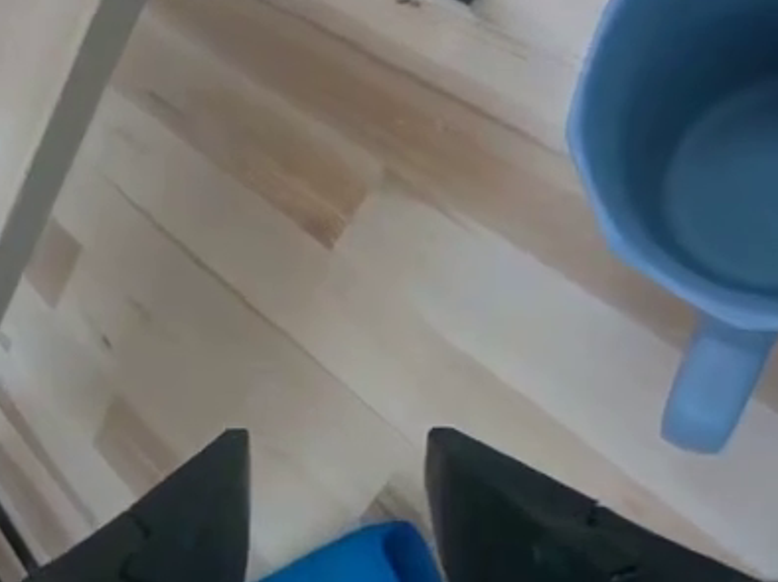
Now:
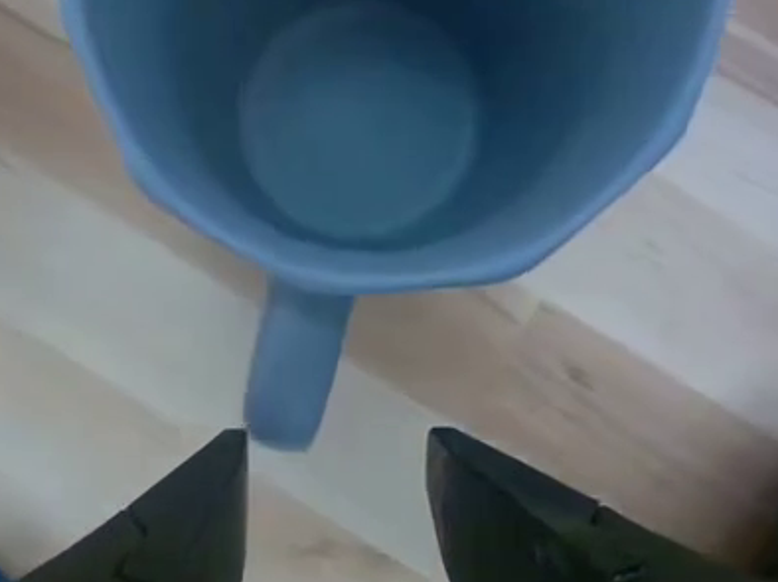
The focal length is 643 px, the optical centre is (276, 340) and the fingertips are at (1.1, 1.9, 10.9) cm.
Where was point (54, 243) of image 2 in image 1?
[487, 281]
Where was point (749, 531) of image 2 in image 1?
out of view
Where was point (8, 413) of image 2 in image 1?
[434, 404]
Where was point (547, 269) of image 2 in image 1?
out of view
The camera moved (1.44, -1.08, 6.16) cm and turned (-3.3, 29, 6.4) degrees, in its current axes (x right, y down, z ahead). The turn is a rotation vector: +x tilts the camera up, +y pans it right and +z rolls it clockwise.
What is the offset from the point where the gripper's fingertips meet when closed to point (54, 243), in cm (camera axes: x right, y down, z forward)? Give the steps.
In image 1: (487, 281)
Lens distortion: small
Without the rotation = (487, 281) rotated by (3.3, -29, -6.4) degrees = (144, 241)
Parallax in x = 144 − 54 = 90 px
Pixels from centre = 144 − 276 = -132 px
Depth = (focal length × move right − pixels from centre × move ahead) / parallax = (643 × 1.44 − (-132) × 6.16) / 90 = (925.92 − (-813.12)) / 90 = 1739.04 / 90 = 19.3 cm
Right of the camera = (x − centre x) × depth / focal length = (54 − 276) × 19.3 / 643 = -6.7 cm
Down from the camera = (y − centre y) × depth / focal length = (243 − 340) × 19.3 / 643 = -2.9 cm
From the fingertips = (right, down, depth) − fingertips = (-6.7, -2.9, 19.3) − (1.1, 1.9, 10.9) = (-7.8, -4.8, 8.4) cm
If I closed now, would that point be between the fingertips? no
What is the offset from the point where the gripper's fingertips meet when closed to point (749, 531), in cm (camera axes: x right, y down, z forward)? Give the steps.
In image 1: out of view, so can't triangulate
Estimated depth ≈ 17.8 cm
Right of the camera ≈ 13.3 cm
Down from the camera ≈ 5.4 cm
From the fingertips = (right, down, depth) − fingertips = (13.3, 5.4, 17.8) − (1.1, 1.9, 10.9) = (12.2, 3.5, 6.9) cm
If I closed now, would that point be between the fingertips? no
